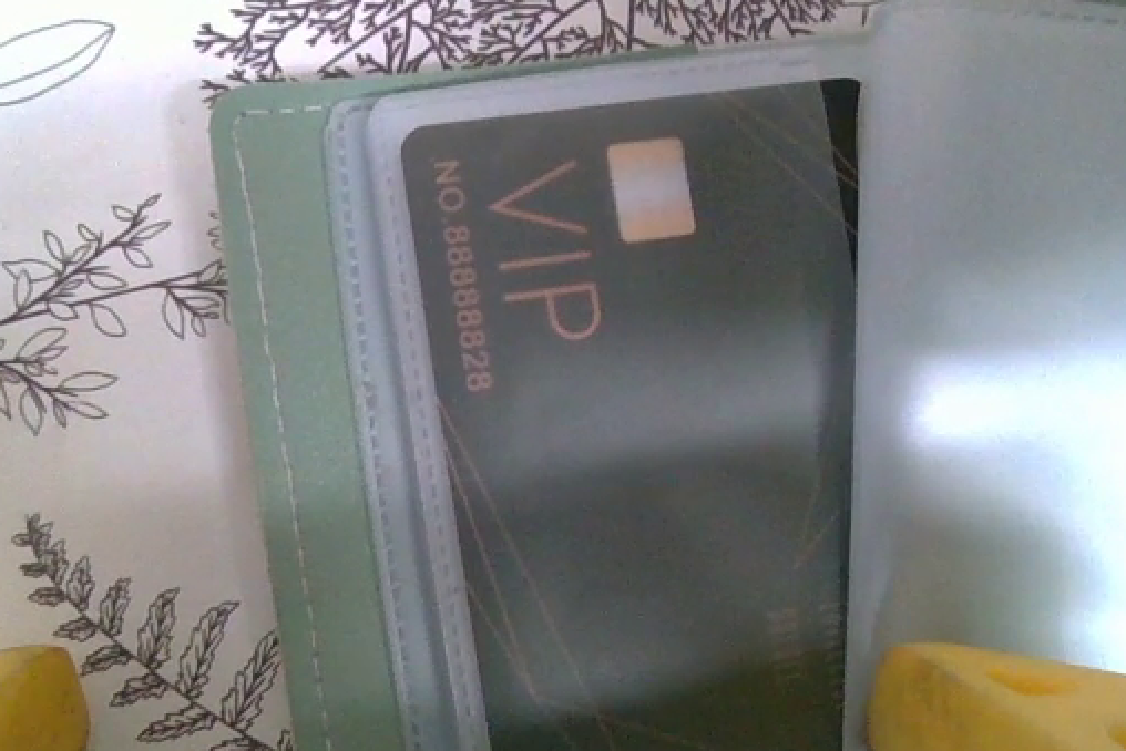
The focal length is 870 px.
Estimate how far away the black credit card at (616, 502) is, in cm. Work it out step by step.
Physical size ≈ 4.2 cm
Endpoints: (457, 520), (847, 478)
Size in the image = sqrt((847 - 457)^2 + (520 - 478)^2) = 392 px
Distance = focal length * physical size / size in the image = 870 * 4.2 / 392 = 9.3 cm
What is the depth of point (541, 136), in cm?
9.5
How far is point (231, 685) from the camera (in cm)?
9.9
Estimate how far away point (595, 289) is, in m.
0.093
